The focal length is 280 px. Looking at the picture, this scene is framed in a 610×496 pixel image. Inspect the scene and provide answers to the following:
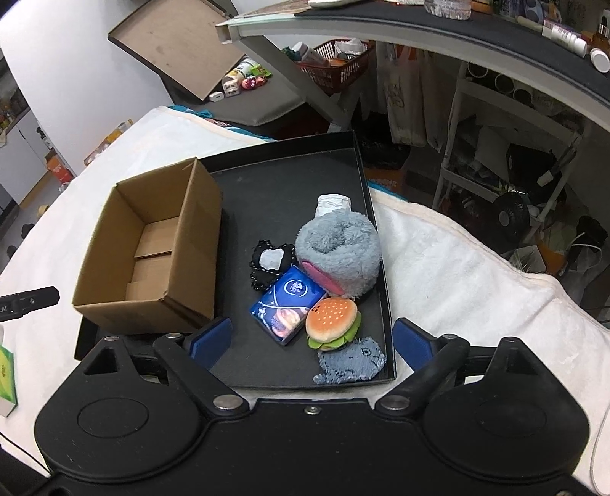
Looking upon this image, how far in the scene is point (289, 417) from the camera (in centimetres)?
5.3

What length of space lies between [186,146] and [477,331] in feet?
1.955

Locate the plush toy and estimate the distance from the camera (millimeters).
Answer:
(339, 248), 265 millimeters

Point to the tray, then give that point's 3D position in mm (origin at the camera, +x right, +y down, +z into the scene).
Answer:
(365, 198), at (68, -69, 352)

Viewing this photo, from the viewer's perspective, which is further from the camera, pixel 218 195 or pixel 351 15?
pixel 218 195

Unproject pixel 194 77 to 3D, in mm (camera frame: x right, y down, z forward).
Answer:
(-350, -523, 675)

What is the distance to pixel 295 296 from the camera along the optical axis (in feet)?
0.941

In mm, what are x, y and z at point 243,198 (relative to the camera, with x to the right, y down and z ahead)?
(-100, -81, 403)

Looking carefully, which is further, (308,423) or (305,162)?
(305,162)

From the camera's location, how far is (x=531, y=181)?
0.473 m

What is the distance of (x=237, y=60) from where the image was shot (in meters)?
0.756

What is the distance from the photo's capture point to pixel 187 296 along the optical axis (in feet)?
0.819

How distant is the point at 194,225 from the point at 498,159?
690mm

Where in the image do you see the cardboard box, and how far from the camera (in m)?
(152,251), 0.368 m

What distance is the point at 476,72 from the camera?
0.395 m

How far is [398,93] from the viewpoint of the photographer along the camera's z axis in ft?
1.808

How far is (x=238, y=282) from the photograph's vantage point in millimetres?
329

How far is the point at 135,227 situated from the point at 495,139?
80.9 centimetres

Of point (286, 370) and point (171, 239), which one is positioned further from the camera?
point (171, 239)

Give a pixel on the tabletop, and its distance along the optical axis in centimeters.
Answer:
(457, 267), 28.6 centimeters

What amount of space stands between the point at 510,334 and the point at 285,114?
0.604m
